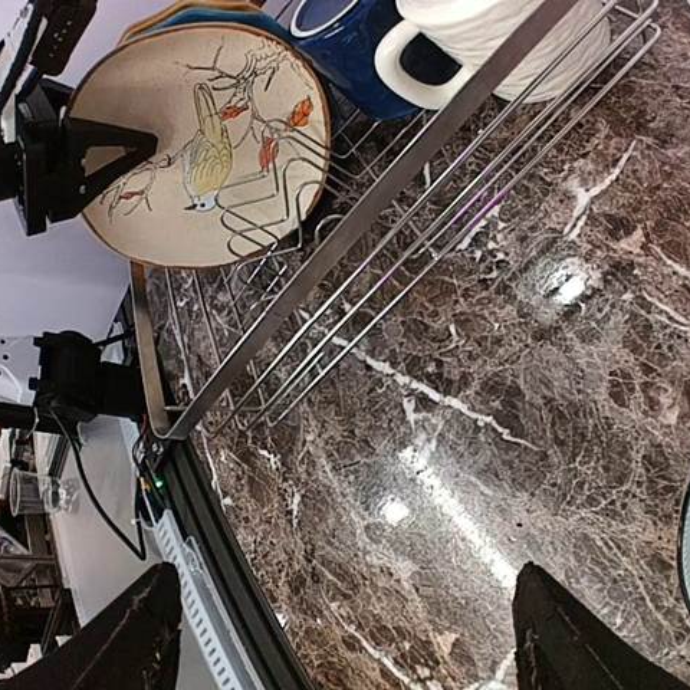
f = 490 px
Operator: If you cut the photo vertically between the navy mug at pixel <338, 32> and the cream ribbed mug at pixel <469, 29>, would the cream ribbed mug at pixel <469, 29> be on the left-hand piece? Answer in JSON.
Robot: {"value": "no"}
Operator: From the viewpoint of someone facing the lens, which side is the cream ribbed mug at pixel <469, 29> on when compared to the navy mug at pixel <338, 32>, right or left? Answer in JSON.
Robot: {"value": "left"}
